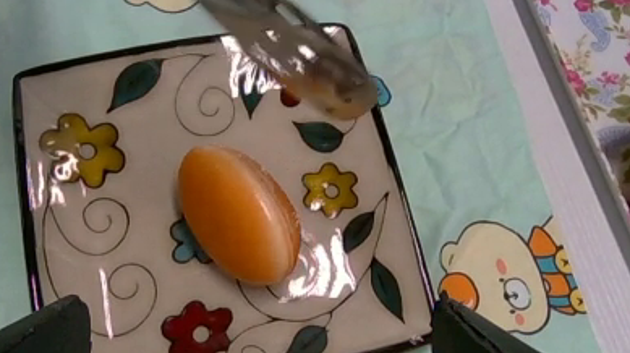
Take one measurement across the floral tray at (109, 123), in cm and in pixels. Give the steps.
True size ≈ 21.5 cm
Opposite edges: (26, 253), (398, 173)
Apparent size = √((398 − 26)² + (253 − 173)²) = 381 px
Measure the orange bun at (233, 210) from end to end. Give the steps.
True size ≈ 8.1 cm
Opposite edges: (183, 160), (292, 269)
Apparent size = √((292 − 183)² + (269 − 160)²) = 154 px
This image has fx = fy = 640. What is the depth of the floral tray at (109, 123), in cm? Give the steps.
Distance from the camera = focal length × true size ÷ apparent size = 640 × 21.5 ÷ 381 = 36.1 cm
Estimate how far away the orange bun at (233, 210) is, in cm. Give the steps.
Distance from the camera = focal length × true size ÷ apparent size = 640 × 8.1 ÷ 154 = 33.7 cm
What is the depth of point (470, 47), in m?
0.427
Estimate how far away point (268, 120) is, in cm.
38.7
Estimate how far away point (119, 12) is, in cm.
41.6
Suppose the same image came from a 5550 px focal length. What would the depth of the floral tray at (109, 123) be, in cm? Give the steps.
Distance from the camera = focal length × true size ÷ apparent size = 5550 × 21.5 ÷ 381 = 313.2 cm
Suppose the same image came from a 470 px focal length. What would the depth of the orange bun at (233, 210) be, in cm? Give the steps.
Distance from the camera = focal length × true size ÷ apparent size = 470 × 8.1 ÷ 154 = 24.7 cm
